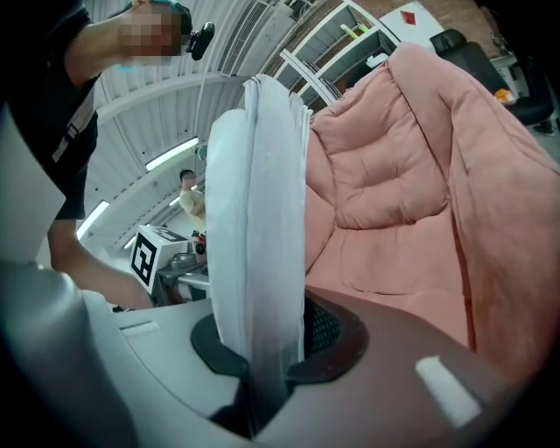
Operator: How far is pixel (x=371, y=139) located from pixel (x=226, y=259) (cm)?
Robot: 52.4 centimeters.
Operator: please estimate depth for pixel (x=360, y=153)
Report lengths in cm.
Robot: 39.4 centimeters.
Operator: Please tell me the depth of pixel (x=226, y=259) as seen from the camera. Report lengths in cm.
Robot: 6.0 centimeters.
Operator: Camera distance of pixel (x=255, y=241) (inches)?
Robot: 2.4 inches.
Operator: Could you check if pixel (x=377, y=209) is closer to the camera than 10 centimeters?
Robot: No.
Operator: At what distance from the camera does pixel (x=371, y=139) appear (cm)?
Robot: 35.1 centimeters.
